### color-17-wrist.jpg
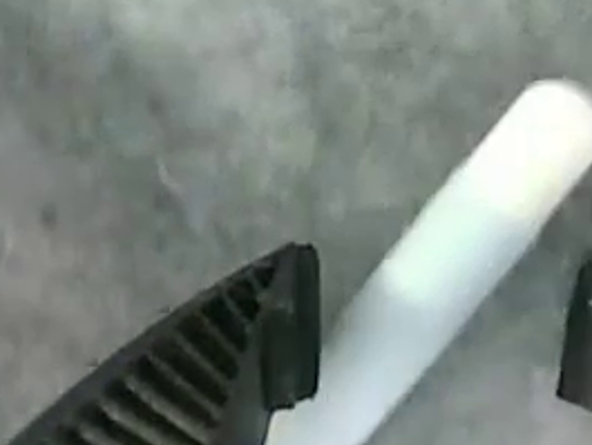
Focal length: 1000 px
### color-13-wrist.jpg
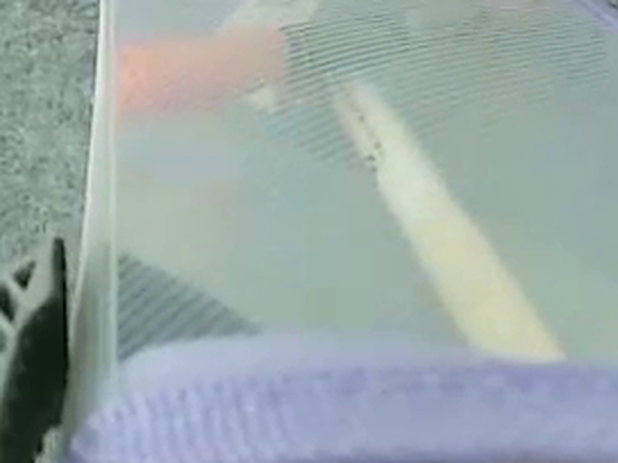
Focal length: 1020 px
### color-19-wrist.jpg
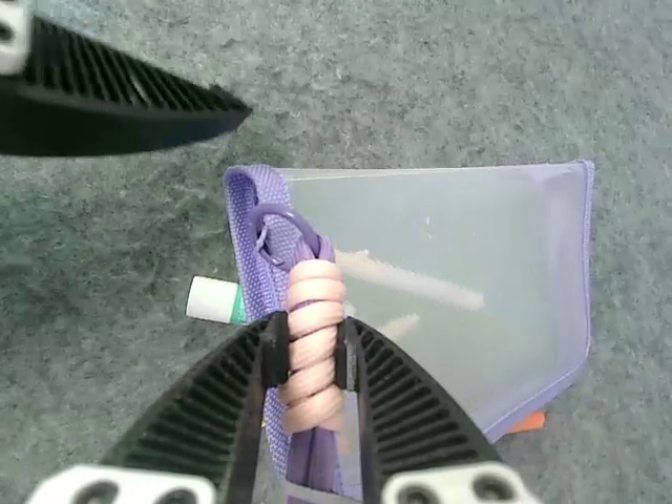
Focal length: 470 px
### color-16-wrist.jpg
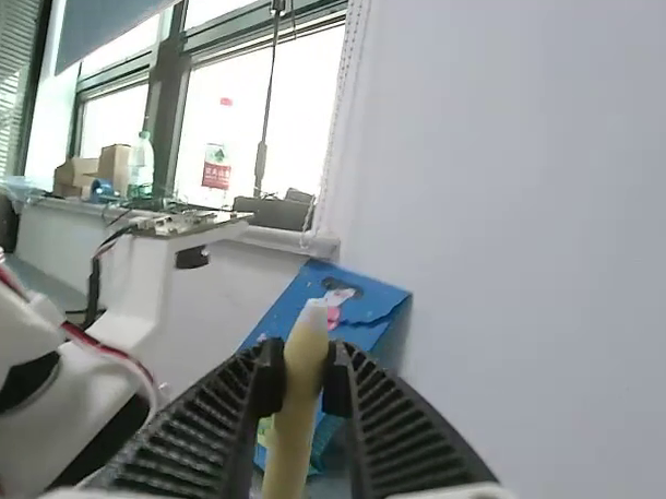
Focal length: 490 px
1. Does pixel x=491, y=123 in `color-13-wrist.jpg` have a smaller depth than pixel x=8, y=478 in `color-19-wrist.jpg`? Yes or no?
No.
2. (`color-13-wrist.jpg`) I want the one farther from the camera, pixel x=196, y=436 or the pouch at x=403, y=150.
The pouch at x=403, y=150.
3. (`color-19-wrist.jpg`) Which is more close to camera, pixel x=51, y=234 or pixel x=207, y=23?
Pixel x=51, y=234.
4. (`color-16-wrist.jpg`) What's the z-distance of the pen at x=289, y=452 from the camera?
Approx. 12.8 centimetres.
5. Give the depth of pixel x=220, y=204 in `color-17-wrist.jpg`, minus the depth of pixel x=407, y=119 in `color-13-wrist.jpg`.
-13.2 centimetres.
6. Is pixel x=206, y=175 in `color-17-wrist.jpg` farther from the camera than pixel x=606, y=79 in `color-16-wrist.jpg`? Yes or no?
No.
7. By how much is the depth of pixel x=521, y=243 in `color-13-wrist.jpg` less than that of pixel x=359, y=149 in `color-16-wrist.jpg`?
43.8 centimetres.
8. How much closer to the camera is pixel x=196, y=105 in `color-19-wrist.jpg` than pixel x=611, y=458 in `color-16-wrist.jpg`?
29.9 centimetres.
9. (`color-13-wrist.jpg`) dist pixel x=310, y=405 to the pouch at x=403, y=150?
Approx. 17.1 centimetres.
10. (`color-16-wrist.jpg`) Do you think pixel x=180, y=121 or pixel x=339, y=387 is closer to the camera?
Pixel x=339, y=387.
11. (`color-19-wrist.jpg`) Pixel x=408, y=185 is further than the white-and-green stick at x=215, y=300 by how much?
Approx. 4.1 centimetres.
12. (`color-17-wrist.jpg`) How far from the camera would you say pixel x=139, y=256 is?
Approx. 13.6 centimetres.
